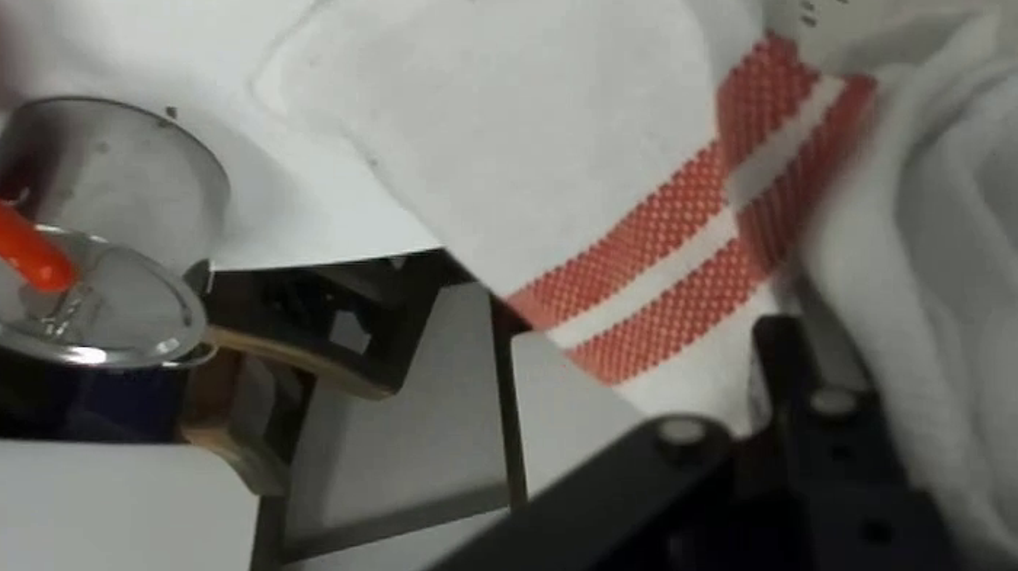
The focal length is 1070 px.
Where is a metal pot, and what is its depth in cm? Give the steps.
Location: (99, 169)
Edges: (50, 360), (98, 101)
Apparent size = sqrt((98 - 50)^2 + (360 - 101)^2) = 263 px
Physical size: about 10.1 cm
Depth = focal length * physical size / apparent size = 1070 * 10.1 / 263 = 41.1 cm
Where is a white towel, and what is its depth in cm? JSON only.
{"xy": [746, 28], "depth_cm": 14.7}
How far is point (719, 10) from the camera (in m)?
0.146
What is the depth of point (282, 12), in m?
0.376
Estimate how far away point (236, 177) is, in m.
0.448
